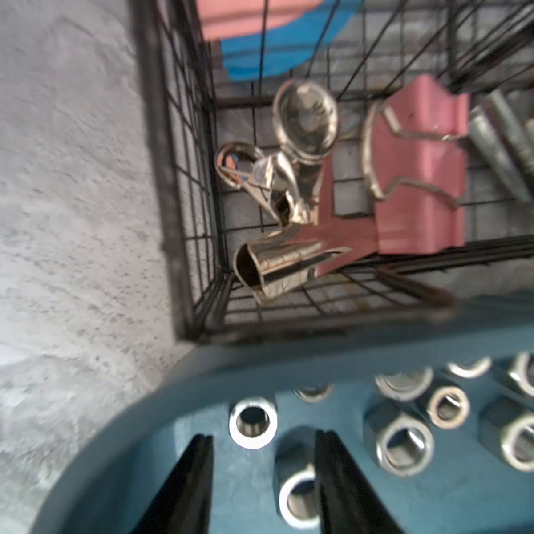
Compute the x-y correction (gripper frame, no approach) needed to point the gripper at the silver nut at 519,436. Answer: 110 millimeters right / 29 millimeters down
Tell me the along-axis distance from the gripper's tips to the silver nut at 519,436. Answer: 22 millimeters
